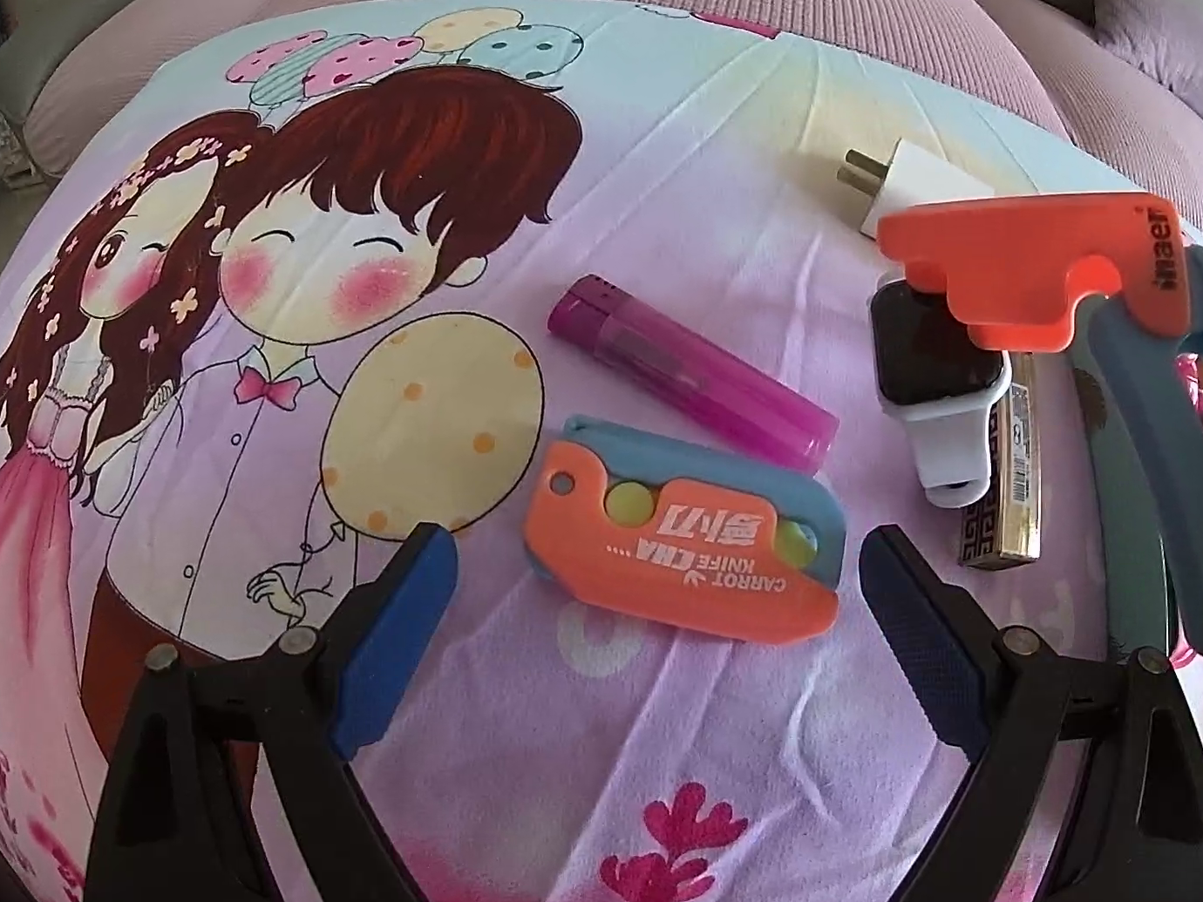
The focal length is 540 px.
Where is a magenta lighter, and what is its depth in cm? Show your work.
Location: (692, 386)
Endpoints: (560, 298), (824, 455)
Apparent span = sqrt((824 - 560)**2 + (455 - 298)**2) = 307 px
True span ~ 8.1 cm
Distance = focal length * true span / apparent span = 540 * 8.1 / 307 = 14.2 cm
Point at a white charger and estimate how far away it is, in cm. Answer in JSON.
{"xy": [919, 186], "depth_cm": 15.8}
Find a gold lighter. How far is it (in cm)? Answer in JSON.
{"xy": [1015, 482], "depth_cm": 11.9}
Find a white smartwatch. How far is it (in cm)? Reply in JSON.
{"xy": [936, 377], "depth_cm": 10.4}
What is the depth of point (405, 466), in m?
0.126
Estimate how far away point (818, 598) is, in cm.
10.5
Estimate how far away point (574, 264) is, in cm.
15.4
